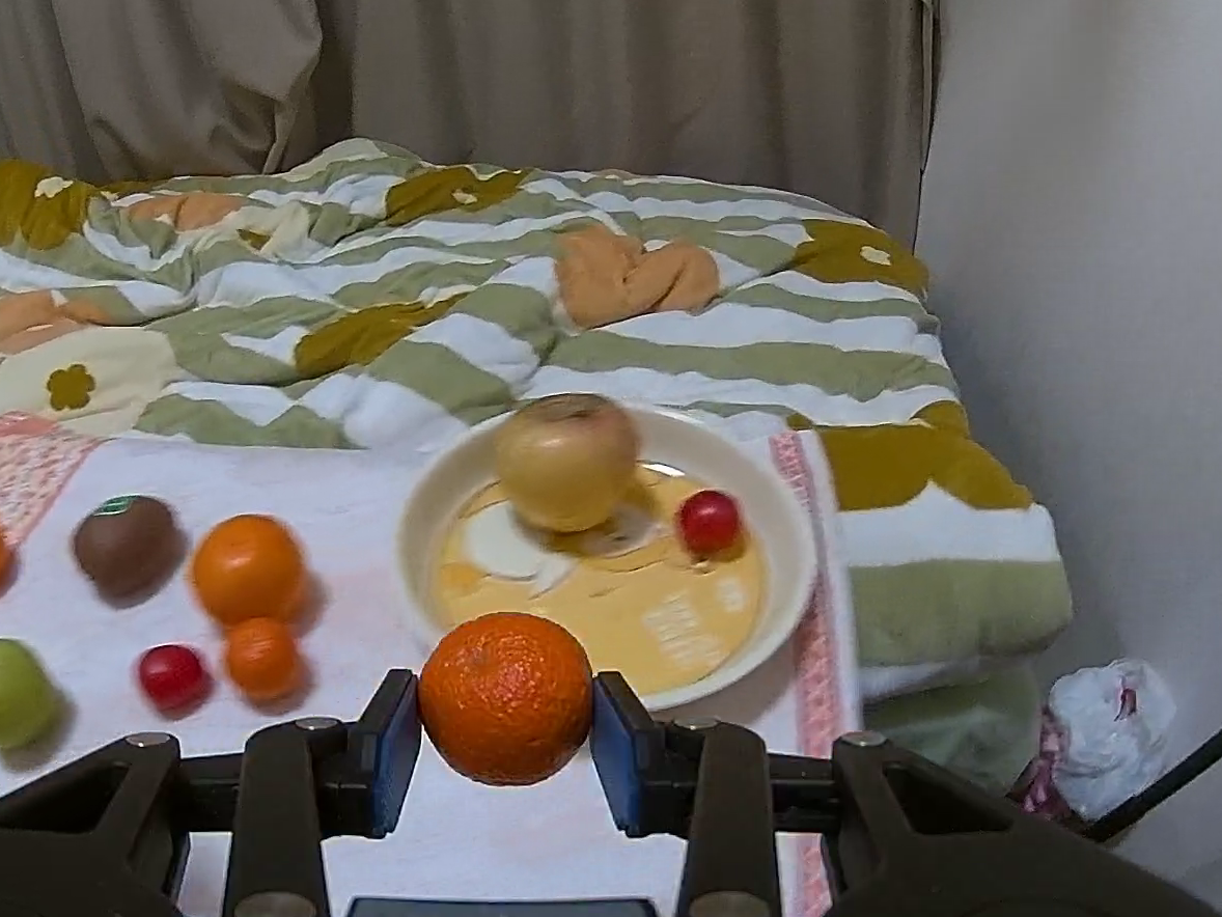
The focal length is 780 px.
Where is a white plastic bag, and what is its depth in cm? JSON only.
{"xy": [1113, 712], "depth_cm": 54.0}
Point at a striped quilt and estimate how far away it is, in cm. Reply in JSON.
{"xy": [370, 296], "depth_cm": 98.7}
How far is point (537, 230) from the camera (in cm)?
107.6
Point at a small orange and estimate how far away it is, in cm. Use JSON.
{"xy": [508, 679], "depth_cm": 12.8}
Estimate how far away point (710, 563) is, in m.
0.375
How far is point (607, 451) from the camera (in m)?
0.361
